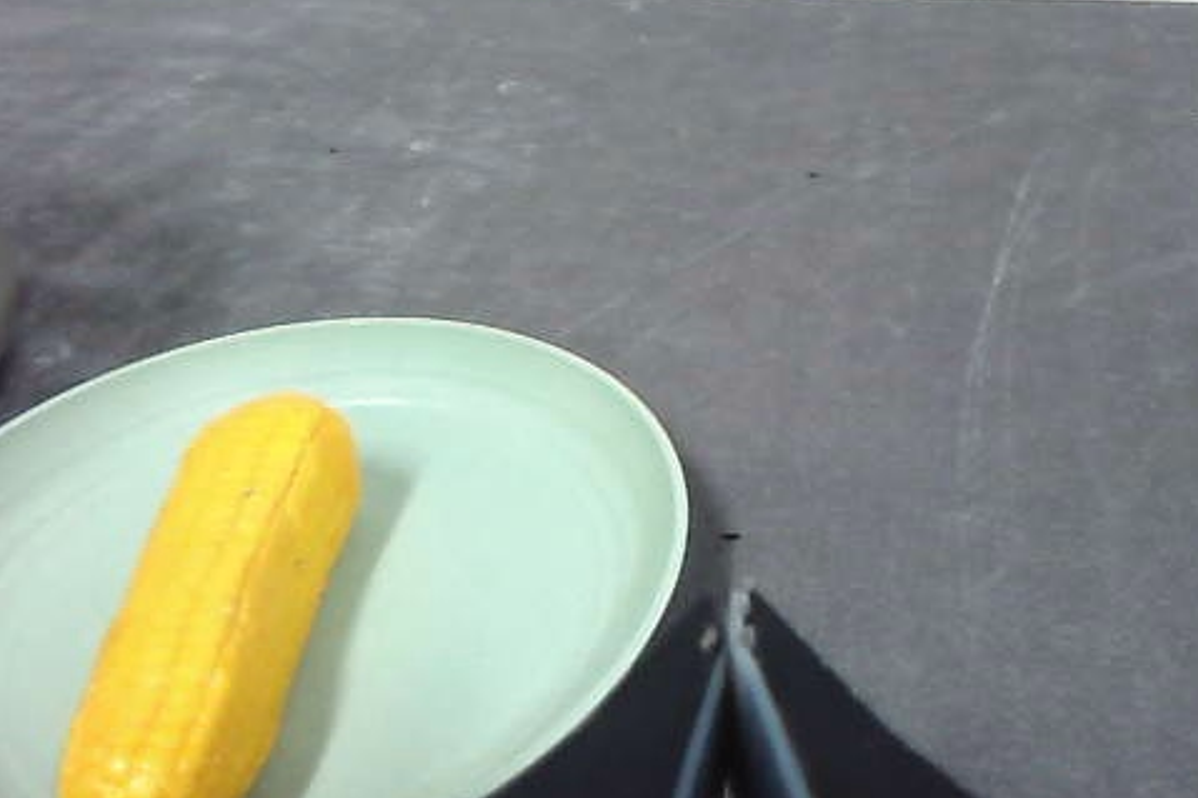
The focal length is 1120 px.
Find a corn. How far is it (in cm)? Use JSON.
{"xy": [178, 719], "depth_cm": 22.1}
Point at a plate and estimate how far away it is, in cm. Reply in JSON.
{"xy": [513, 556], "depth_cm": 30.3}
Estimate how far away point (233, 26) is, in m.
0.688
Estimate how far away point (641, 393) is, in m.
0.374
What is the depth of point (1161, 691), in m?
0.272
